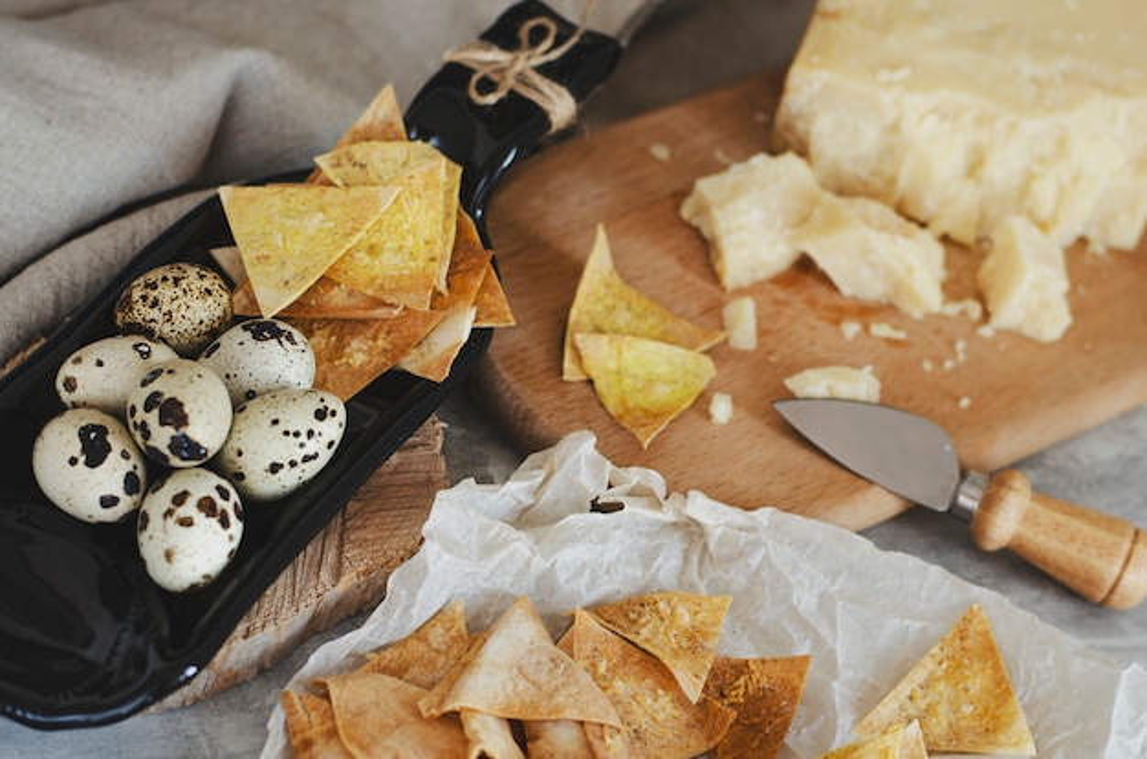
**Can you tell how far the cheese crumb at (836, 384) is from the camera? I need it in centimeters.**
The camera is 56.3 centimetres from the cheese crumb at (836, 384).

**which is deeper the chip on parchment paper at (521, 675) or the surface at (959, 127)**
The surface at (959, 127) is deeper.

**Camera-to-speckled quail egg at (281, 442) range? I need it in centimeters.**
46.5 centimetres.

**What's the distance to the surface at (473, 538) from the camera position? I need it in centimeters.**
49.9 centimetres from the camera.

**Could you estimate how far the surface at (371, 242) is from the camera? I need it in centimeters.**
Somewhere near 51.8 centimetres.

